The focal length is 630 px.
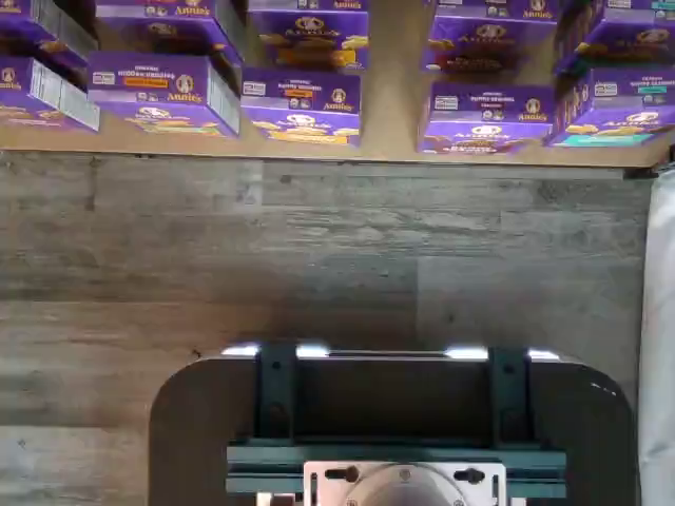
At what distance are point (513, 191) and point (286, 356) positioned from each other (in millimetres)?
517

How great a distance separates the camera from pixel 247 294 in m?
1.010

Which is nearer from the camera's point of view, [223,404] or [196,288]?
[223,404]

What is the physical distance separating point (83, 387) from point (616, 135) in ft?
2.861

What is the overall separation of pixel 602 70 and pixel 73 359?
86.6cm

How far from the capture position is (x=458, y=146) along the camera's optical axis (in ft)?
2.786

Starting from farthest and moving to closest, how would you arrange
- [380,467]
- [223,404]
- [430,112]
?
1. [430,112]
2. [223,404]
3. [380,467]

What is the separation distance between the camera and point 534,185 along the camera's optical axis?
0.992 m

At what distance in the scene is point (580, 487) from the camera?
655mm

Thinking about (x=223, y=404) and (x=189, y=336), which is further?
(x=189, y=336)

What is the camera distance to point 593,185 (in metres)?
0.989

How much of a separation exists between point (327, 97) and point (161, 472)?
0.449 m

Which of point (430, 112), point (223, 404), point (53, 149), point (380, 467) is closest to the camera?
point (380, 467)

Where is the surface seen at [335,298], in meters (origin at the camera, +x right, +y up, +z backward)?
(-0.017, -0.054, -1.004)

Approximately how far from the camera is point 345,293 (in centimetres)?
100.4

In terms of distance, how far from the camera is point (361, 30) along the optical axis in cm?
77.7

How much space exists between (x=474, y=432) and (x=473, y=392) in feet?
0.133

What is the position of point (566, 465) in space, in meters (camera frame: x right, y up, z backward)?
(0.226, -0.205, -0.655)

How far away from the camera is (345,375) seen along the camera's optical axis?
66.5 centimetres

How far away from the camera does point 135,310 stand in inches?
40.02

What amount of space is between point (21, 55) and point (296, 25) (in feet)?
1.271

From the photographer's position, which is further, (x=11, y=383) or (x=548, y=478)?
(x=11, y=383)

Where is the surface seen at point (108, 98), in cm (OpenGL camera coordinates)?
(-27.3, 19.0, -73.4)
